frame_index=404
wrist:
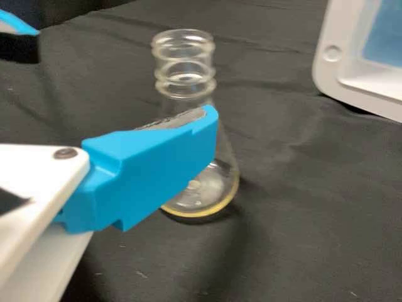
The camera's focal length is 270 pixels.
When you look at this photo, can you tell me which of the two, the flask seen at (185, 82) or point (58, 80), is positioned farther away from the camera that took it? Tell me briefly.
That's point (58, 80).
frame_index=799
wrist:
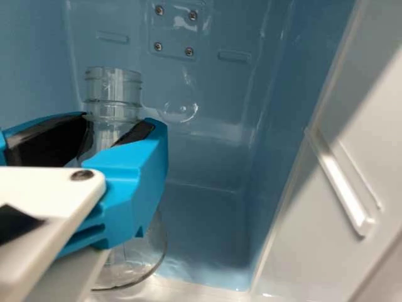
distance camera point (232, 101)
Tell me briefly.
Depth: 26.3 cm.
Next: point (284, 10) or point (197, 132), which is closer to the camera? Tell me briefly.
Looks like point (284, 10).
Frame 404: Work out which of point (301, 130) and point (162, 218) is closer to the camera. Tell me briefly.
Point (162, 218), I think.
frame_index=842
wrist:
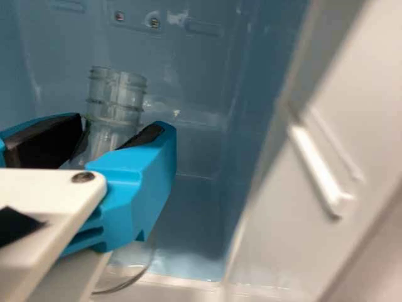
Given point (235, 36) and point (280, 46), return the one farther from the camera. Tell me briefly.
The farther one is point (235, 36).
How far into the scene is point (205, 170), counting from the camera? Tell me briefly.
Around 28.6 cm.
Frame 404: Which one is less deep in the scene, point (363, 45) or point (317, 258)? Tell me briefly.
That would be point (317, 258).
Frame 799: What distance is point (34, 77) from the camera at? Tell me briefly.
22.8 cm from the camera.
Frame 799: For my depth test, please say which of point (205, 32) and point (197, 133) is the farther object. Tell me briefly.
Point (197, 133), I'd say.
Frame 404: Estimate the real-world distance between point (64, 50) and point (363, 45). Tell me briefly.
It comes to 48.5 cm.
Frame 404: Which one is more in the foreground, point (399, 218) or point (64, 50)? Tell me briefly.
Point (399, 218) is closer.
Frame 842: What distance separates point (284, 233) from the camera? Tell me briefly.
Estimated at 10.5 cm.
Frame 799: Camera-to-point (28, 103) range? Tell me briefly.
Around 22.6 cm.
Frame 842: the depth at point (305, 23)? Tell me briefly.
11.0 cm from the camera.
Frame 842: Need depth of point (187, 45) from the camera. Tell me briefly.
Depth: 22.7 cm.
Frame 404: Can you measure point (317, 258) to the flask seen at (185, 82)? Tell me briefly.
About 15.2 cm.
